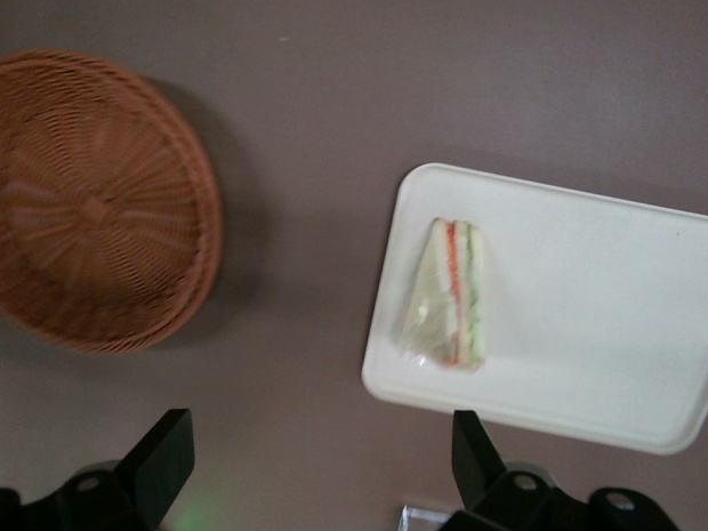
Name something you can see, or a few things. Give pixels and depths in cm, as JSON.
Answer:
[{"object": "basket", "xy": [88, 203], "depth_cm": 46.5}, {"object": "sandwich", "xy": [451, 296], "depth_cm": 45.8}, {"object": "tray", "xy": [597, 313], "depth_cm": 46.2}]

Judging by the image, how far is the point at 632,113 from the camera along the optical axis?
0.410 metres

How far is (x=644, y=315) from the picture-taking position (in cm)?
45.8

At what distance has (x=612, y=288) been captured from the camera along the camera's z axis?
17.84 inches

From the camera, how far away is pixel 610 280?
17.77 inches

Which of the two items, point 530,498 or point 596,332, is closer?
point 530,498

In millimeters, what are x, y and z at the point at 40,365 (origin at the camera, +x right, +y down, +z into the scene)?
(-382, 123, 539)

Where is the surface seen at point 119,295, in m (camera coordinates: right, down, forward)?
(-0.258, 0.033, 0.488)

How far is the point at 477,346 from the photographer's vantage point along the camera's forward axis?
0.439 m

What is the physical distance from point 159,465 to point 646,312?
49.3 centimetres

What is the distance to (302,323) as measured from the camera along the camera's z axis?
496 mm

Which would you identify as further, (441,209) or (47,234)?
(47,234)

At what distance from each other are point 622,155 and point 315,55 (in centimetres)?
30.8

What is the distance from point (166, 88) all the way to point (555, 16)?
0.371m

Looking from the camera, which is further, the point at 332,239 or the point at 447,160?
the point at 332,239

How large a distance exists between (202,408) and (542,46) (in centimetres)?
53.3

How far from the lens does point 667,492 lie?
1.679 feet

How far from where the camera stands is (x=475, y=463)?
0.114 meters
